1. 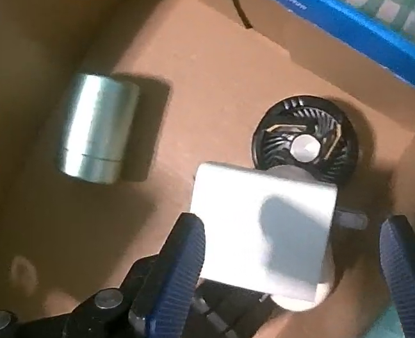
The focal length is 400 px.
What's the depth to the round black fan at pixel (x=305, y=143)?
204 millimetres
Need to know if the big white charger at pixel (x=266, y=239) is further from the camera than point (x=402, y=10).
no
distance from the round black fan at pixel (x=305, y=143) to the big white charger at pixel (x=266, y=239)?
71 millimetres
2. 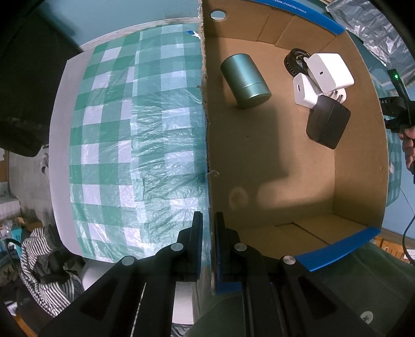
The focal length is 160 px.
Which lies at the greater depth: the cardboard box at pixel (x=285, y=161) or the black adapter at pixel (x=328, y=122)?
the cardboard box
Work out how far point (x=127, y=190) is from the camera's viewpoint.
192 millimetres
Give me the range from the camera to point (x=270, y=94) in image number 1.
237 millimetres
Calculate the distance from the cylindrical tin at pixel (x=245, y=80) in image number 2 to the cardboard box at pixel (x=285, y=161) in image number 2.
118 millimetres
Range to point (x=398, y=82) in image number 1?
144 millimetres
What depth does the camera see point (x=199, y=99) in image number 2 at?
191 millimetres
